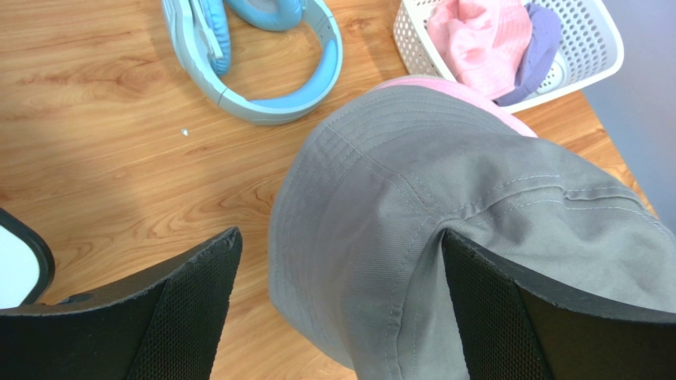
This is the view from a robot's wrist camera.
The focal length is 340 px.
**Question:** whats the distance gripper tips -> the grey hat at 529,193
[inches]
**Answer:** roughly 3.3 in

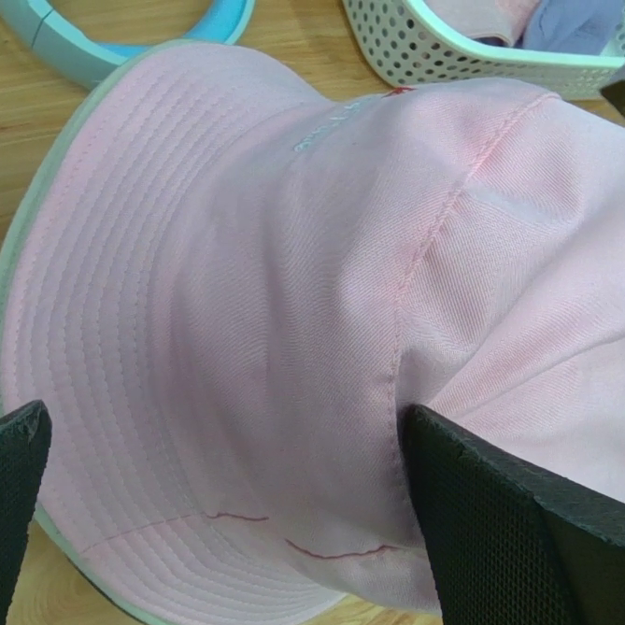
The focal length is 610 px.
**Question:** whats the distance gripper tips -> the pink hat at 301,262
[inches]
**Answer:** roughly 1.7 in

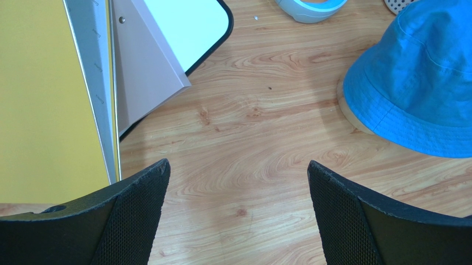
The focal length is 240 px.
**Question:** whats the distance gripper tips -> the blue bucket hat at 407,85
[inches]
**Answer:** roughly 11.2 in

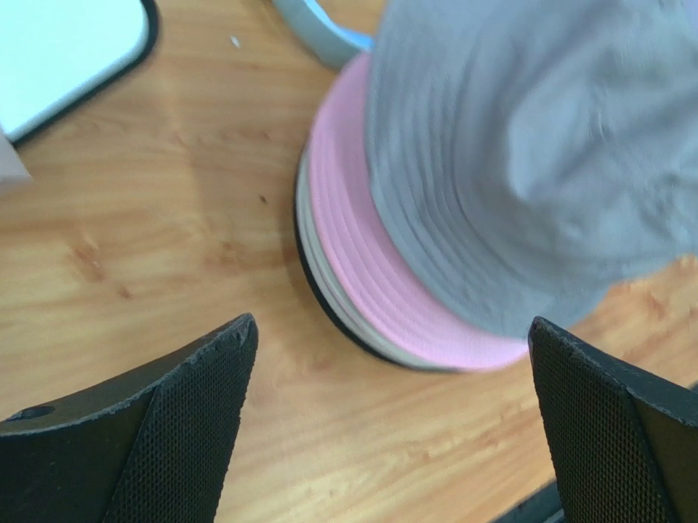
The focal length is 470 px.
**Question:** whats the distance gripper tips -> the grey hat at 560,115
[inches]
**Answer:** roughly 5.5 in

